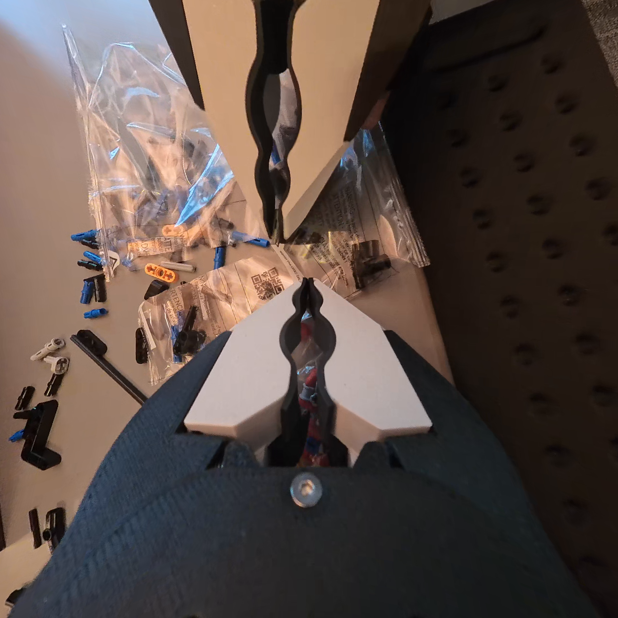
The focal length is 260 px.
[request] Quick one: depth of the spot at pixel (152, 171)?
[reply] Approximately 0.178 meters
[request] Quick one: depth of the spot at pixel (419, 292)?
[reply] Approximately 0.143 meters
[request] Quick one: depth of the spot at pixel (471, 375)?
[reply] Approximately 0.126 meters
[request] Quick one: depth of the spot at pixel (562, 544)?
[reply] Approximately 0.108 meters
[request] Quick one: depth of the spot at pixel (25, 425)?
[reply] Approximately 0.174 meters
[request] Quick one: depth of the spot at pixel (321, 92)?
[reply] Approximately 0.093 meters
